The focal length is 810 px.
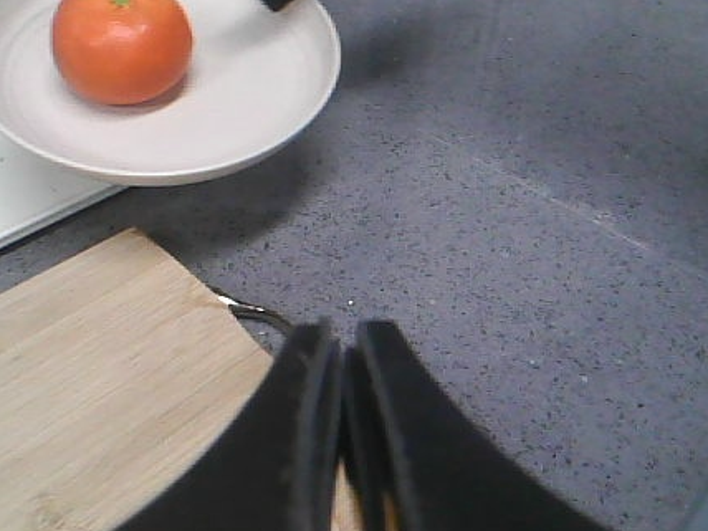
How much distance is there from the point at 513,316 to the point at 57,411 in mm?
226

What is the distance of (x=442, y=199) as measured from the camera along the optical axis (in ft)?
1.624

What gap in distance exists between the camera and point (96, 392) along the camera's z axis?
364 millimetres

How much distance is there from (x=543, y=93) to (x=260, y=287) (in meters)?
0.280

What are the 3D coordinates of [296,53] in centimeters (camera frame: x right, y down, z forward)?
(-3.4, -12.5, 46.9)

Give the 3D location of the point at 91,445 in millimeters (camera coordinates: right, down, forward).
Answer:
(-109, 74, 346)

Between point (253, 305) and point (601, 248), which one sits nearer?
point (253, 305)

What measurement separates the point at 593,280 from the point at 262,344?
186 millimetres

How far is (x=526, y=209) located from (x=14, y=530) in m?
0.319

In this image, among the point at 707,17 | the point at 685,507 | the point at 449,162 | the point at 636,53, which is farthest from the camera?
the point at 707,17

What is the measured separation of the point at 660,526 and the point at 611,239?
0.178 m

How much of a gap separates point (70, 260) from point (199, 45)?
0.150 m

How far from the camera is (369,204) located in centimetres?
48.8

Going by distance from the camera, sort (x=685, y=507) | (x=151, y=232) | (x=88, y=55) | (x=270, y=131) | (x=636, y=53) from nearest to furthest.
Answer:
(x=685, y=507) → (x=88, y=55) → (x=270, y=131) → (x=151, y=232) → (x=636, y=53)

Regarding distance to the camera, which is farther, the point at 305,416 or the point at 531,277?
the point at 531,277

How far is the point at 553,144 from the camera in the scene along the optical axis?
1.782ft

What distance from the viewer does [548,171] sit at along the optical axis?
1.711 ft

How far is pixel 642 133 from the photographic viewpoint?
1.831 feet

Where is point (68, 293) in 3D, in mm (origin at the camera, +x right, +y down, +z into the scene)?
(-141, 14, 405)

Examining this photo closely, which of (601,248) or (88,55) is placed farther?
(601,248)

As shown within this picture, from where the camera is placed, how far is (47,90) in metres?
0.435

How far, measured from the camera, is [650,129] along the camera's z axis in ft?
1.843

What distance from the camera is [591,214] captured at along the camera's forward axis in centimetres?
49.3
